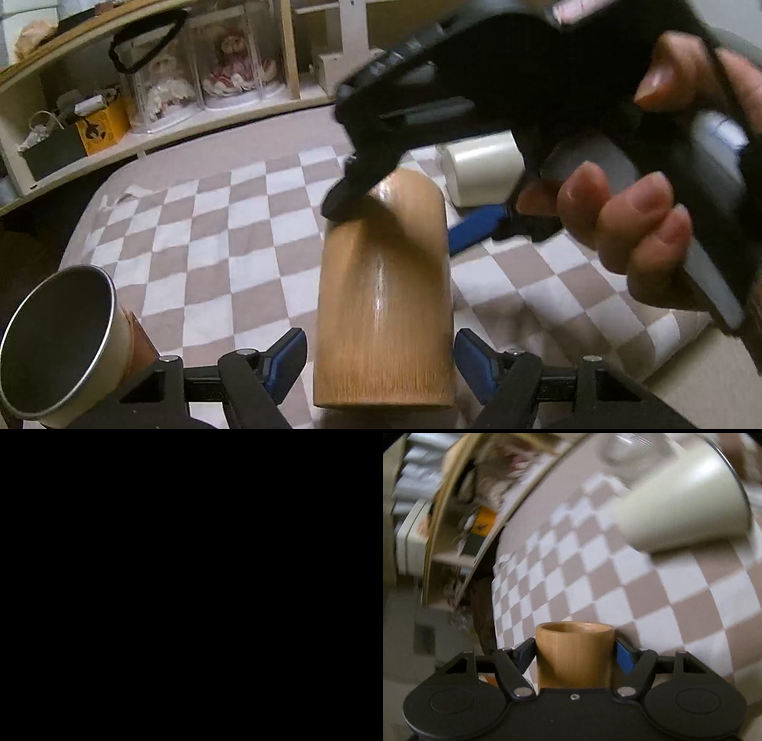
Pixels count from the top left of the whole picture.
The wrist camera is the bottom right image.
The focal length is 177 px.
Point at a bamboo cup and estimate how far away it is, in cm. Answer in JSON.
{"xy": [574, 655], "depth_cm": 10.9}
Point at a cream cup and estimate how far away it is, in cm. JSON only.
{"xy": [684, 511], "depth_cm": 9.2}
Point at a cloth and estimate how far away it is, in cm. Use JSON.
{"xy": [620, 587], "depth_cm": 18.5}
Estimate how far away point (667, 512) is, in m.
0.100
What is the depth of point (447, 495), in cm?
41.6
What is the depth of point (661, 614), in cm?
15.0
